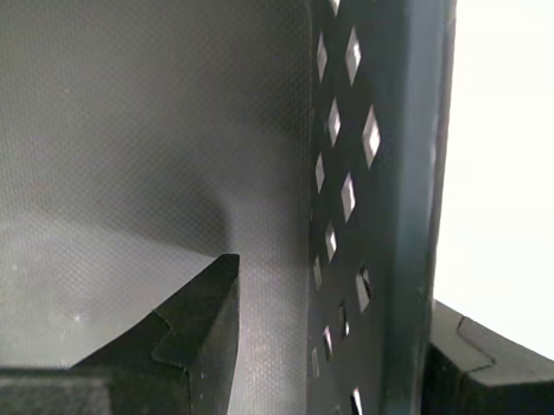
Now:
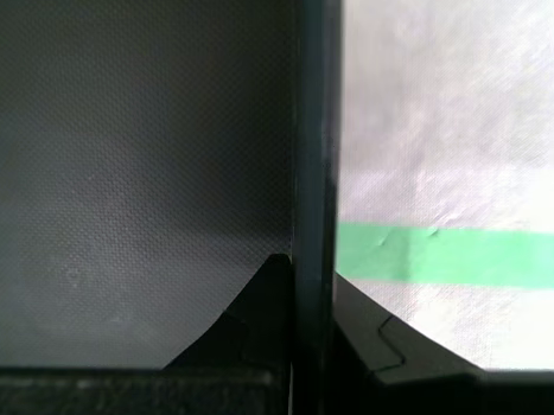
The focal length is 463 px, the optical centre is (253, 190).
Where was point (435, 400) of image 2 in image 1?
on the gripper
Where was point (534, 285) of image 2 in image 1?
out of view
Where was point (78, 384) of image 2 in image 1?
on the gripper
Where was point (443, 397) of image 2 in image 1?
on the gripper
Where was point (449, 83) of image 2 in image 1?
out of view
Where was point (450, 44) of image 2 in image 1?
out of view
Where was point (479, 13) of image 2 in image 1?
out of view
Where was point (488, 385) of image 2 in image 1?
on the gripper
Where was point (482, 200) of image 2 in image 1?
out of view
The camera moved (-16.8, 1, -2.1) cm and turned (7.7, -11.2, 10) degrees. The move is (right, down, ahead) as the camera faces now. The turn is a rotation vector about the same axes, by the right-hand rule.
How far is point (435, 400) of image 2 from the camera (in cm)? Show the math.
Same point in image 1: it moves with the camera, so can't triangulate
Estimated depth ≈ 4.1 cm
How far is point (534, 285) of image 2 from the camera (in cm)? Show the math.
Same point in image 1: out of view, so can't triangulate
Estimated depth ≈ 14.8 cm
